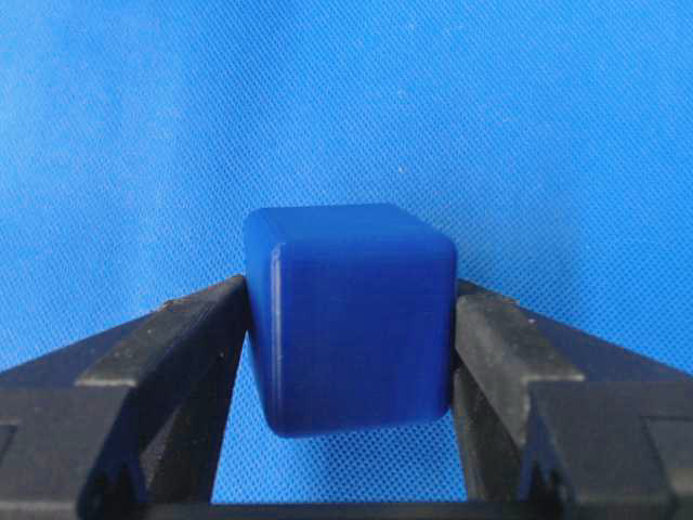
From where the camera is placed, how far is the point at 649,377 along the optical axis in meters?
0.089

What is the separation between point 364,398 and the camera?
130 mm

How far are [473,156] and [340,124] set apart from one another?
0.036 meters

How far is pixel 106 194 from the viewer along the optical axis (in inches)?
7.48

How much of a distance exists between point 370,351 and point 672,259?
0.093 m

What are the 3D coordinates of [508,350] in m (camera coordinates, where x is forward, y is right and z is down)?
(0.105, 0.025, 0.012)

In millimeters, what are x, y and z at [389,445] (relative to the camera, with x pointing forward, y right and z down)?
(174, 12, 44)

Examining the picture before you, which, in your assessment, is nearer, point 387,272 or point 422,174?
point 387,272

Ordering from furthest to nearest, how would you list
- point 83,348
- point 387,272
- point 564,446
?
point 387,272, point 83,348, point 564,446

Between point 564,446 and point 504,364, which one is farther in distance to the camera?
point 504,364

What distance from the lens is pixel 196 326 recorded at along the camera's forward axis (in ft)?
0.399

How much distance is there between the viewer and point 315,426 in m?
0.130

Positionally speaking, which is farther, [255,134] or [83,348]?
[255,134]

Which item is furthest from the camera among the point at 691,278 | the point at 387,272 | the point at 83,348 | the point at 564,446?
the point at 691,278

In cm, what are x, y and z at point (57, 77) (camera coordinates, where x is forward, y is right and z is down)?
(19.8, -8.0, -5.4)

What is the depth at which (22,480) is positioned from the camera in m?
0.078

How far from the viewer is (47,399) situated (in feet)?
0.279

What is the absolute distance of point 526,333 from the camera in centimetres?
11.1

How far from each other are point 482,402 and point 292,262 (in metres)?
0.042

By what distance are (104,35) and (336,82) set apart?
0.068 m

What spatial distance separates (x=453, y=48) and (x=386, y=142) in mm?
33

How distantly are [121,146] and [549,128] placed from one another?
115 mm

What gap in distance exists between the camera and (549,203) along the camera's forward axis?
183mm
